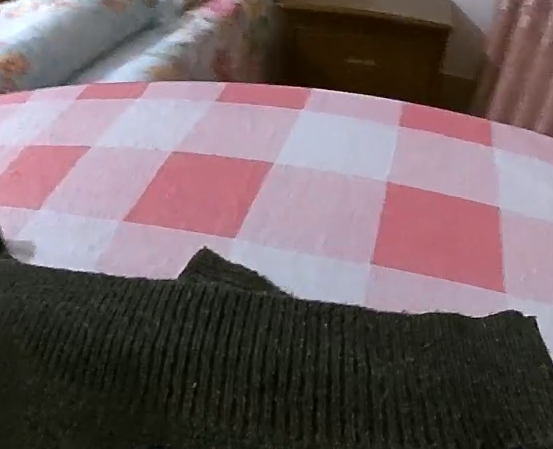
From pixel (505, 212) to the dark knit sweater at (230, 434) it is 0.166 meters.
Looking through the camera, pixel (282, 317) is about 0.132 meters away.
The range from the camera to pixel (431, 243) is 0.185 meters.
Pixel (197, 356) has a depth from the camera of 0.125 meters.
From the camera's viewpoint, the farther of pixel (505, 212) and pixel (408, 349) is pixel (505, 212).
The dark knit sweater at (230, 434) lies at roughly 0.111 meters from the camera.
